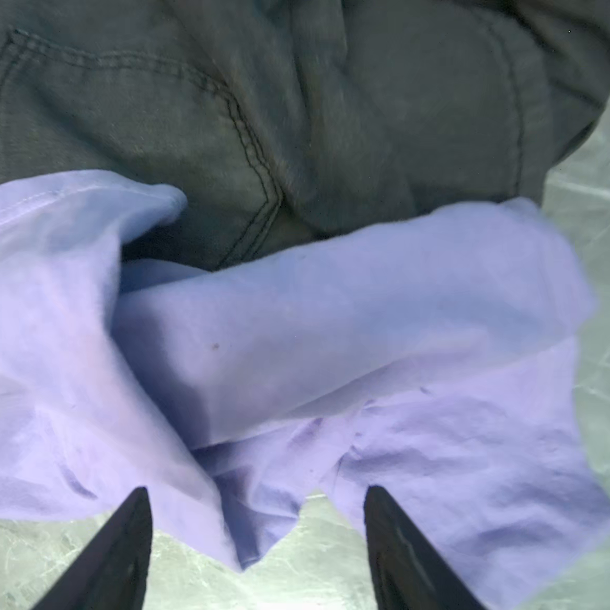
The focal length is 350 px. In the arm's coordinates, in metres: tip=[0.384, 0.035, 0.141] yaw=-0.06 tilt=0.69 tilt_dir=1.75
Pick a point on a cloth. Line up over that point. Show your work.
Cloth: pixel (52, 377)
Going straight down, the gripper lands at: (286, 447)
Offset right in the picture ≈ -0.058 m
Offset up in the picture ≈ 0.032 m
Picture right, in the arm's axes = (cos(yaw), sin(yaw)) = (cos(-0.06), sin(-0.06)) = (0.998, -0.060)
Picture up, in the arm's axes = (-sin(yaw), cos(yaw)) = (0.060, 0.998)
Move = offset right × picture right + offset up × picture up = -0.058 × (0.998, -0.060) + 0.032 × (0.060, 0.998) = (-0.056, 0.035) m
Goal = tip + move = (0.384, 0.035) + (-0.056, 0.035) = (0.328, 0.070) m
Distance to move = √((-0.056)² + 0.035²) = 0.066 m
Already lined up (within 0.02 m)? 0.066 ≥ 0.02, so no
